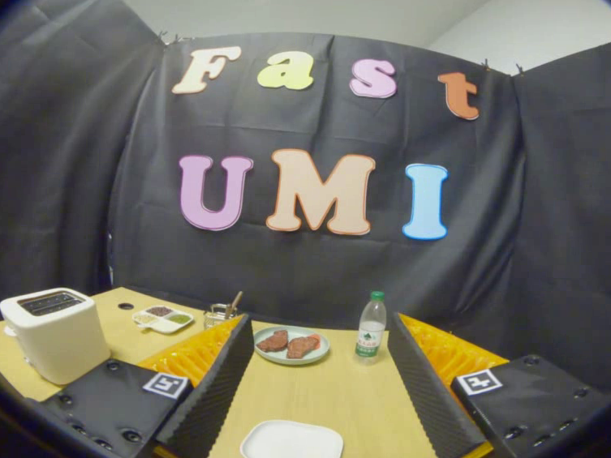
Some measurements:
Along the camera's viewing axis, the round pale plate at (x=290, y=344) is 0.65 metres out.
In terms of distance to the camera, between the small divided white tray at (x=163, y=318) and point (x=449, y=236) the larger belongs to point (x=449, y=236).
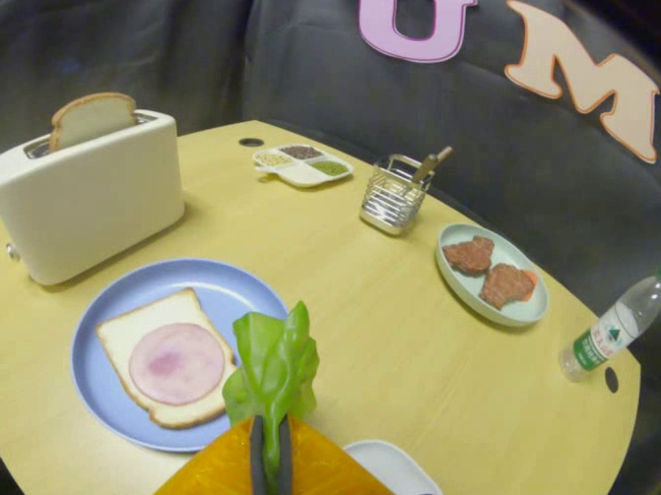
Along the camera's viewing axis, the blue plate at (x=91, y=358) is 0.21 metres out.
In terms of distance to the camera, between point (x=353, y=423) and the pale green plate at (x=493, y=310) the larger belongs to the pale green plate at (x=493, y=310).
